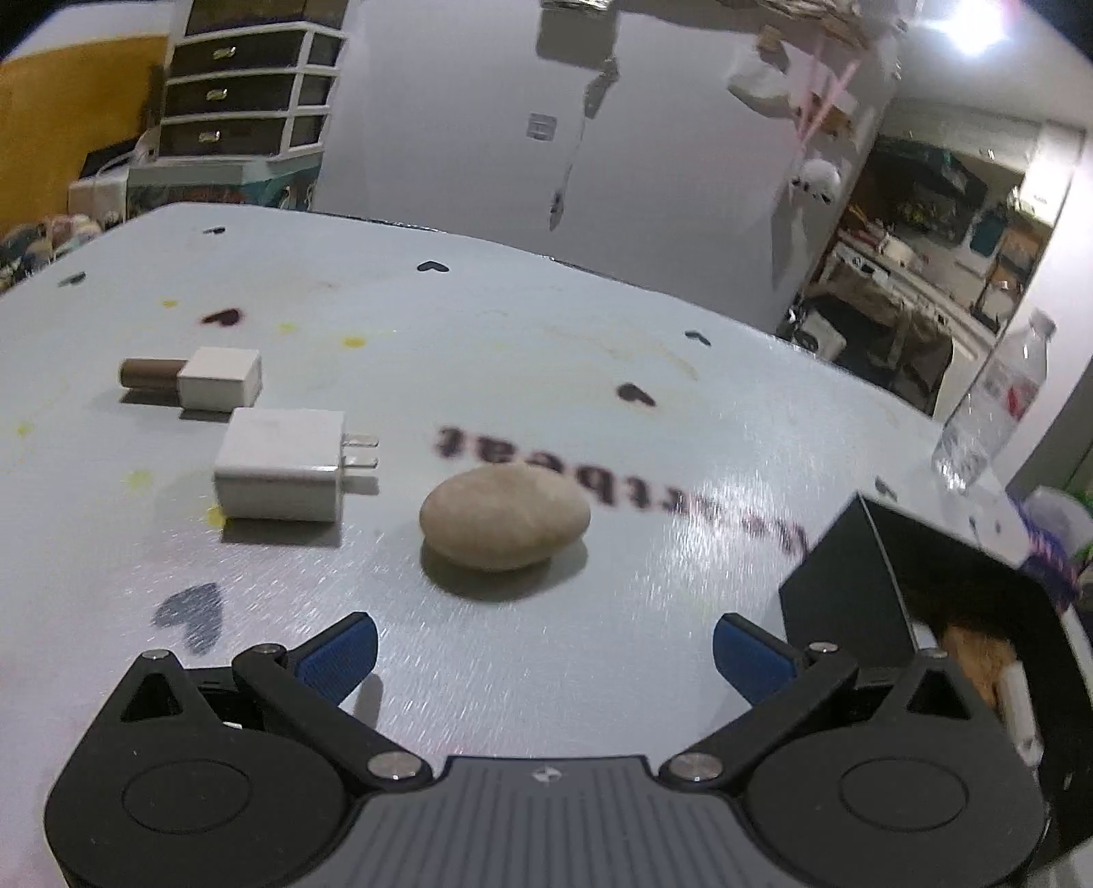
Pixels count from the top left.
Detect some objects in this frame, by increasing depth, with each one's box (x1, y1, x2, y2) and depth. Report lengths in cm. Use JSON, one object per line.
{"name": "white power adapter", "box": [214, 408, 378, 522], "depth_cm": 17.0}
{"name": "beige stone", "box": [419, 462, 591, 571], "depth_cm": 18.4}
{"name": "brown and white object", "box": [119, 347, 262, 413], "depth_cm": 20.3}
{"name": "white power adapter", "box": [178, 346, 262, 412], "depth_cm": 20.4}
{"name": "white plush toy", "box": [790, 157, 842, 205], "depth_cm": 77.6}

